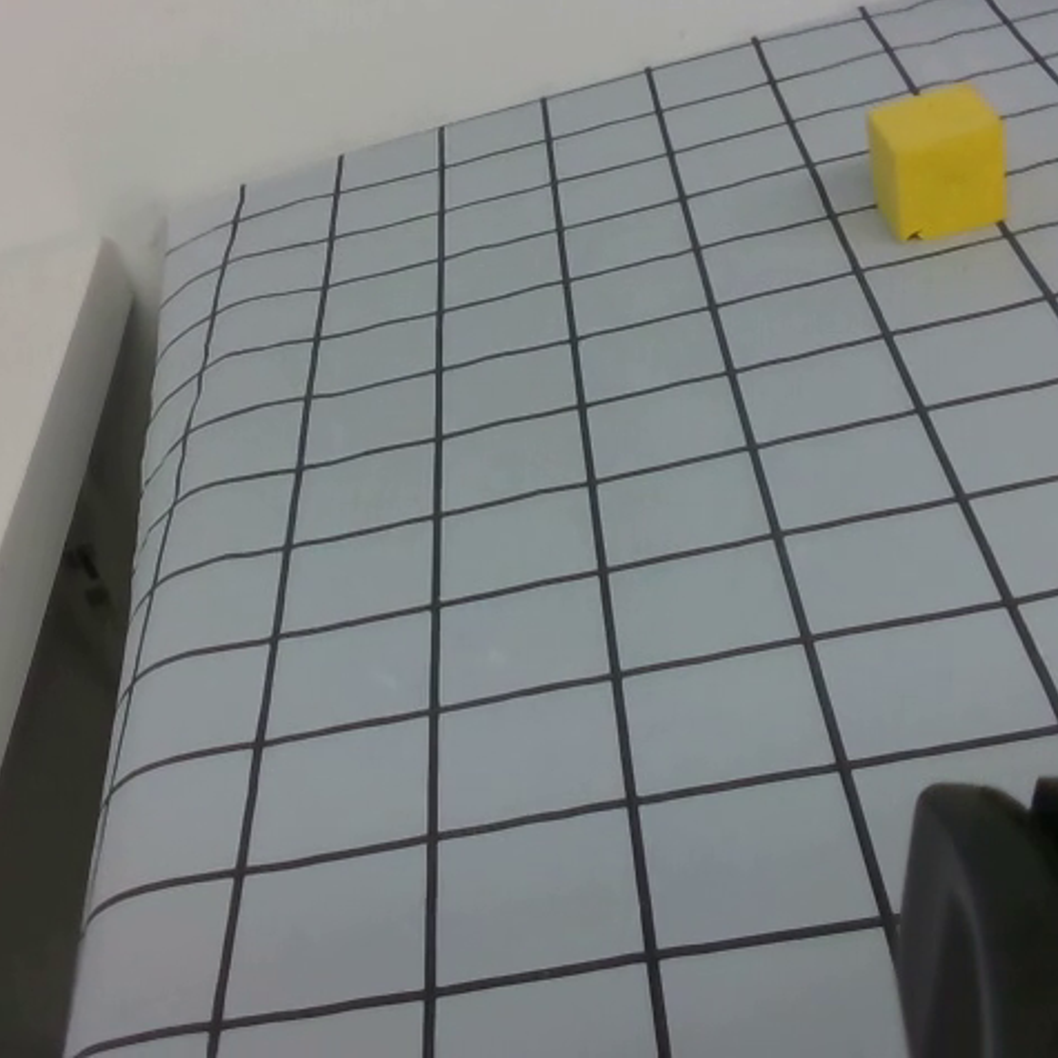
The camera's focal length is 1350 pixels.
camera range to the yellow cube at (939, 161) (meters):
0.440
grip width for the yellow cube at (939, 161) (meters):
0.044
